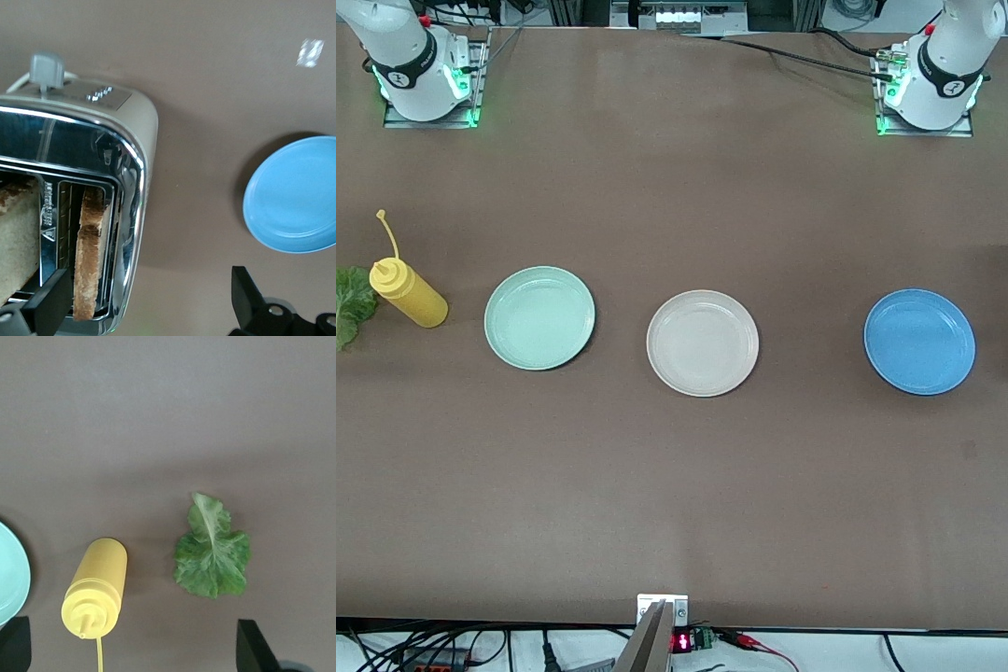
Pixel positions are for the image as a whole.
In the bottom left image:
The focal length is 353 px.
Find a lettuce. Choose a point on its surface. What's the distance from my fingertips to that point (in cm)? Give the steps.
Where the fingertips would meet: pixel (137, 627), depth ≈ 16.4 cm
Lettuce: pixel (212, 553), depth ≈ 51.9 cm
Ahead = object depth − fingertip depth = 51.9 − 16.4 = 35.5 cm
Right of the fingertips ≈ 8.7 cm
Down from the fingertips ≈ 2.0 cm
Straight-line distance = √(ahead² + right² + down²) = √(35.5² + 8.7² + 2.0²) = 36.6 cm
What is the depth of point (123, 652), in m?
0.578
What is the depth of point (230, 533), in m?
0.526
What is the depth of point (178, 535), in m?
0.532
